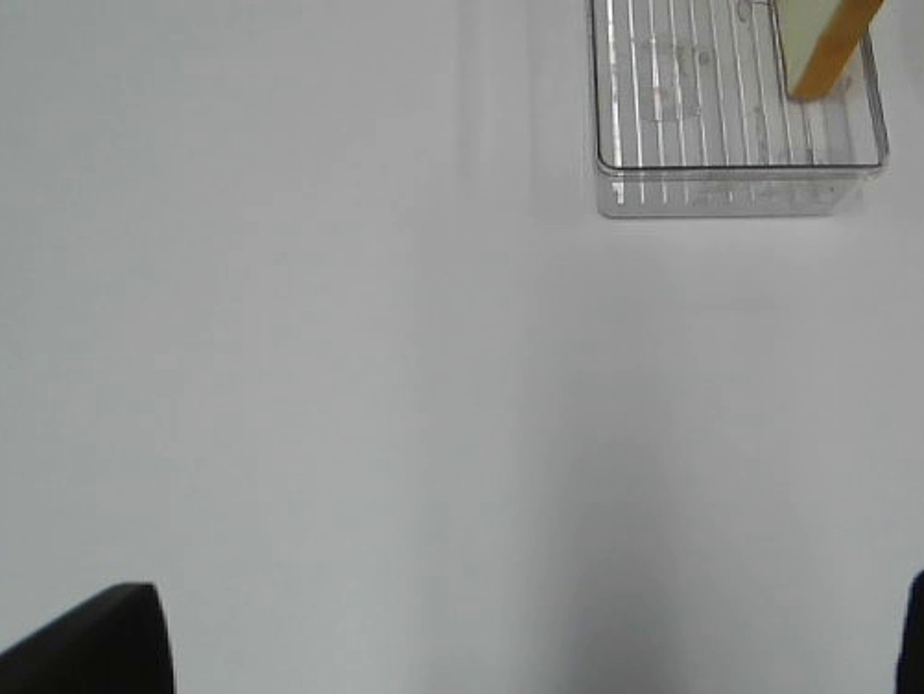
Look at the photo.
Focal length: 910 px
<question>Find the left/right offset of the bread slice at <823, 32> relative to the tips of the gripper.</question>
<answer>right: 139 millimetres</answer>
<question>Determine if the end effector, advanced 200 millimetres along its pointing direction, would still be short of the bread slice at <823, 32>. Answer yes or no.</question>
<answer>yes</answer>
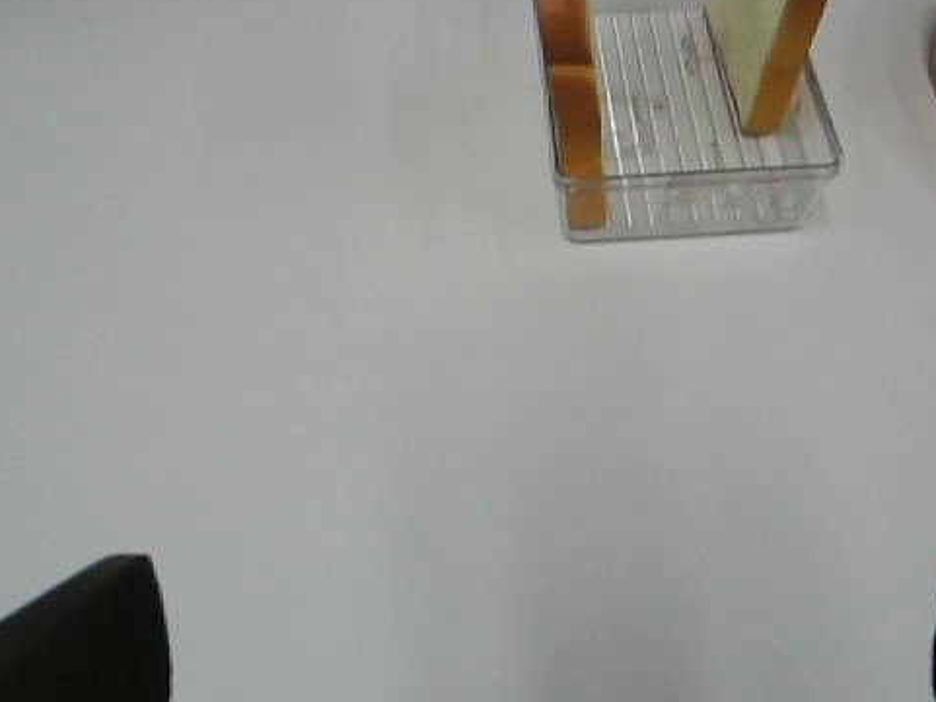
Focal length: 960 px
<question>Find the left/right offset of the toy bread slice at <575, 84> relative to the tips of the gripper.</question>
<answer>right: 15 millimetres</answer>
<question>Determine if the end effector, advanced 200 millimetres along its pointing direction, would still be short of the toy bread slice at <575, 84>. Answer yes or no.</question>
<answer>yes</answer>
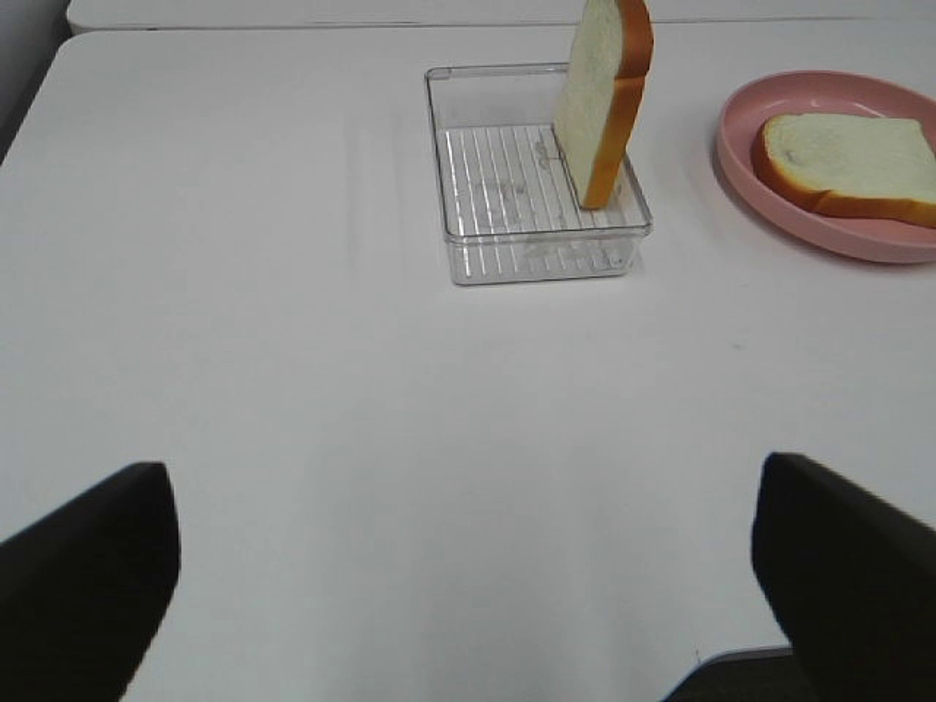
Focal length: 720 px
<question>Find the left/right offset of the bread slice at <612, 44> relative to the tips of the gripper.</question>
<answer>right: 98 millimetres</answer>
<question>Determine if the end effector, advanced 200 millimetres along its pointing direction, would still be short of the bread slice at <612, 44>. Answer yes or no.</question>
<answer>yes</answer>
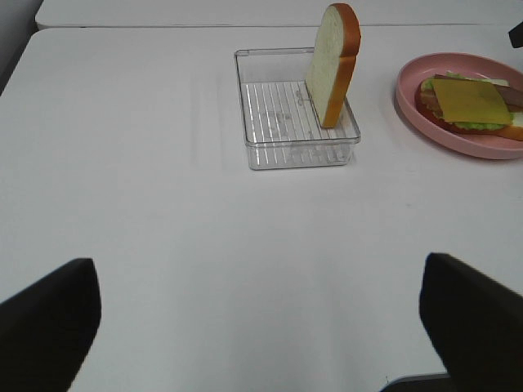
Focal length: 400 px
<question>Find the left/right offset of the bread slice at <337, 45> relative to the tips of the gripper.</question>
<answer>right: 94 millimetres</answer>
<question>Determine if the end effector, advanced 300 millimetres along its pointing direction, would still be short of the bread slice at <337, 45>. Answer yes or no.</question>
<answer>yes</answer>
